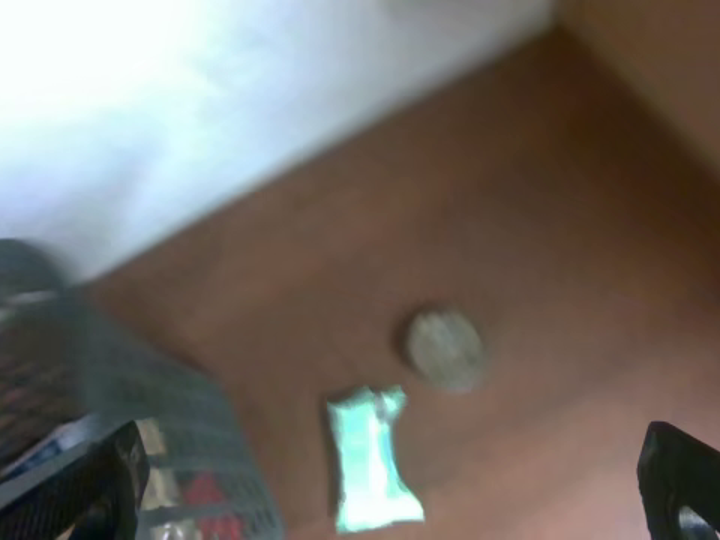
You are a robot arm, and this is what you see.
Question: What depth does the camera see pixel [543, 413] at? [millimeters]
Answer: About 468 millimeters.

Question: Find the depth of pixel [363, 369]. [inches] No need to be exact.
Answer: 21 inches, roughly.

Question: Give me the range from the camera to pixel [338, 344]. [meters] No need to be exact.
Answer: About 0.54 meters.

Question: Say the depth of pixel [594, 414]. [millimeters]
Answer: About 456 millimeters.

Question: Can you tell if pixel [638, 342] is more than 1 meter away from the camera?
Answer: No.

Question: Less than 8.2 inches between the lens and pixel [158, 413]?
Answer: No.

